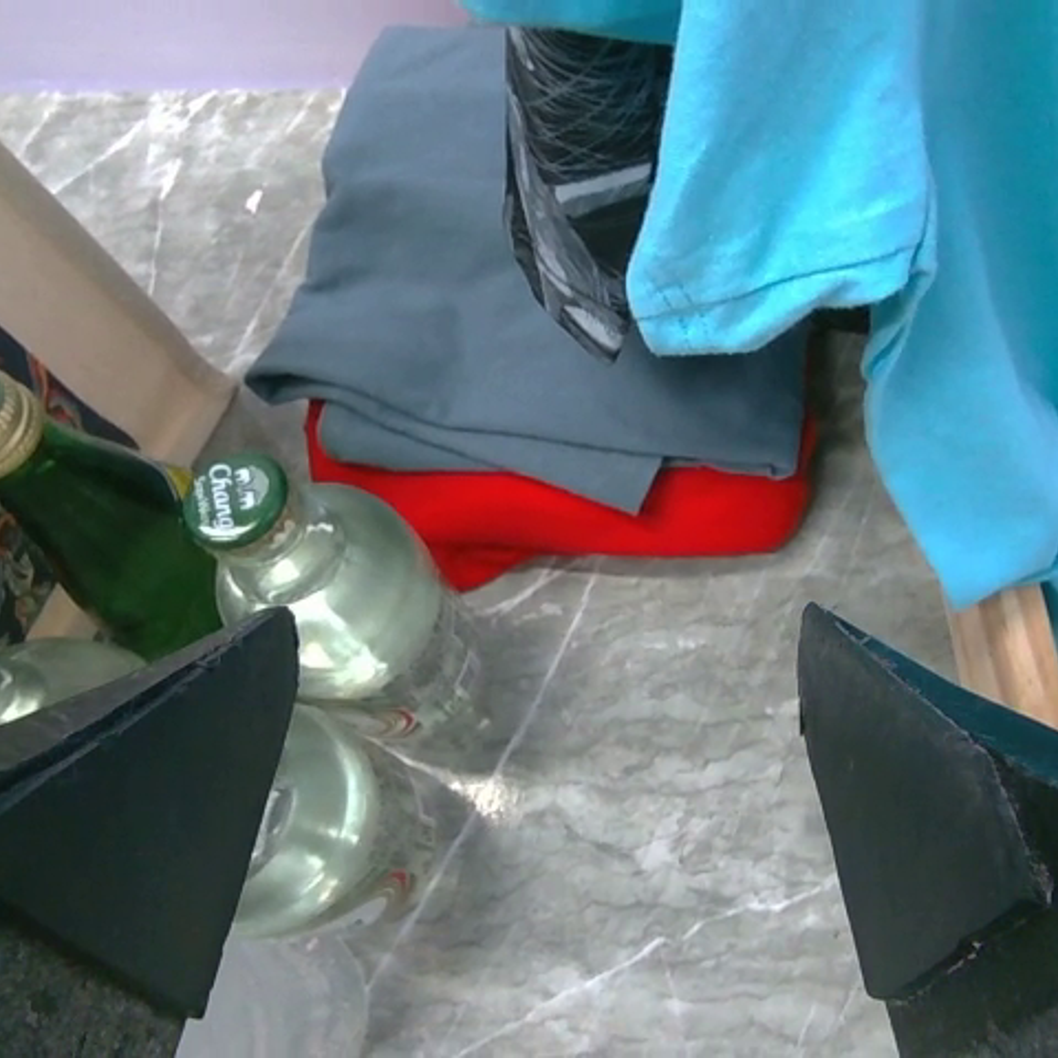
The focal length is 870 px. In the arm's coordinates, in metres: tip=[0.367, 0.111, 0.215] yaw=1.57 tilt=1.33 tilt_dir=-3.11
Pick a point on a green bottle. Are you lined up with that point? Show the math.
Green bottle: pixel (82, 519)
Where the gripper would land if it went straight down: (629, 803)
Error right in the image ≈ -0.145 m
Error up in the image ≈ 0.060 m
Image right, in the arm's axes = (cos(yaw), sin(yaw)) = (cos(1.57), sin(1.57)) = (0.001, 1.000)
Image up, in the arm's axes = (-sin(yaw), cos(yaw)) = (-1.000, 0.001)
Move = error right · image right + error up · image up = -0.145 · (0.001, 1.000) + 0.060 · (-1.000, 0.001) = (-0.060, -0.145) m
Target = tip + move = (0.367, 0.111) + (-0.060, -0.145) = (0.307, -0.034) m
Distance to move = √((-0.060)² + (-0.145)²) = 0.157 m
Lined up (within 0.02 m)? 0.157 ≥ 0.02, so no
